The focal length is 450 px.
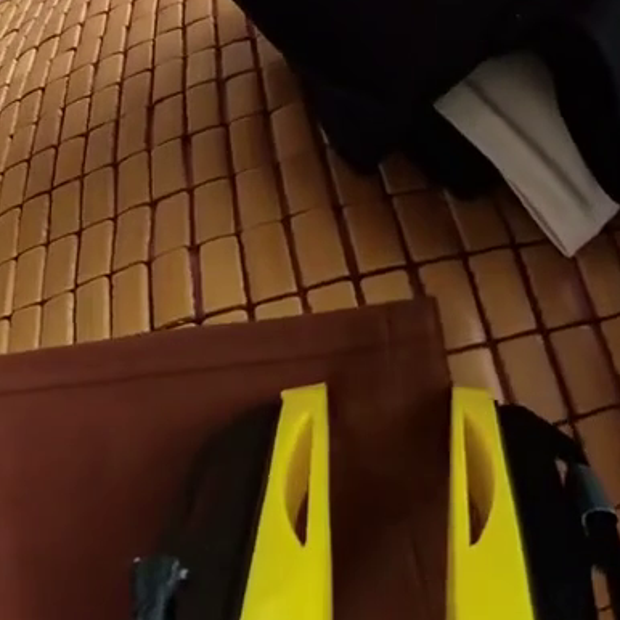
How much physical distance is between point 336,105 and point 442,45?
0.060 meters

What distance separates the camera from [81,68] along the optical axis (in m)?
0.329

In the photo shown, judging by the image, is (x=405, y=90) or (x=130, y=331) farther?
(x=130, y=331)

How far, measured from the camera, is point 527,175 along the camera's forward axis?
0.173 meters

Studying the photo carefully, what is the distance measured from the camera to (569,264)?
188 mm

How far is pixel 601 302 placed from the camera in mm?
178

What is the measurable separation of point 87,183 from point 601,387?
0.313 metres

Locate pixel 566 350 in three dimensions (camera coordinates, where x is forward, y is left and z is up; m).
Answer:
(0.175, -0.111, -0.015)

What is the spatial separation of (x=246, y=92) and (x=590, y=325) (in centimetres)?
23.8

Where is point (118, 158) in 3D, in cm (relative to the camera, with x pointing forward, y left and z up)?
(27.5, 12.4, 9.9)

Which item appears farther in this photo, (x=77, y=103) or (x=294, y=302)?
(x=77, y=103)

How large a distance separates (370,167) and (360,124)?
0.035 m

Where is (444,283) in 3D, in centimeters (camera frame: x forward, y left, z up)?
(19.7, -6.0, 1.3)

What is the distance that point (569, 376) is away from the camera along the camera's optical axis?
0.560ft

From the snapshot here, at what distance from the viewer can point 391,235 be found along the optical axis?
0.210 m

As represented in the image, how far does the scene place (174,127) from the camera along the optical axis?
27.3 cm

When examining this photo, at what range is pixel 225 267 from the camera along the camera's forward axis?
22.3cm

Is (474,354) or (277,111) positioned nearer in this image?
(474,354)

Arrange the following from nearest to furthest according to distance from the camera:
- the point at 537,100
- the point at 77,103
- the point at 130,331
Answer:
the point at 537,100
the point at 130,331
the point at 77,103

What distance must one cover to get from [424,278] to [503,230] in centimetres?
4.6

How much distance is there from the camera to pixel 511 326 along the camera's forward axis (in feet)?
0.603

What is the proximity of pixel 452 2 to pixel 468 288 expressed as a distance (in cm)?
11.8

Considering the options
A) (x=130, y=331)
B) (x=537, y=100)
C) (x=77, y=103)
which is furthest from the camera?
(x=77, y=103)
